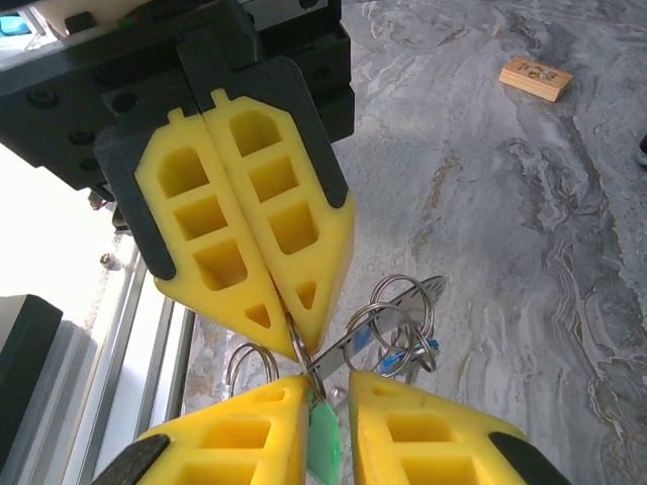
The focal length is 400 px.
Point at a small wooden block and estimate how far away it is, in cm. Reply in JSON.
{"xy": [527, 75], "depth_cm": 38.4}
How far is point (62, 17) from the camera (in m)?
0.107
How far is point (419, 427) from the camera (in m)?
0.072
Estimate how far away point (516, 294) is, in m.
0.271
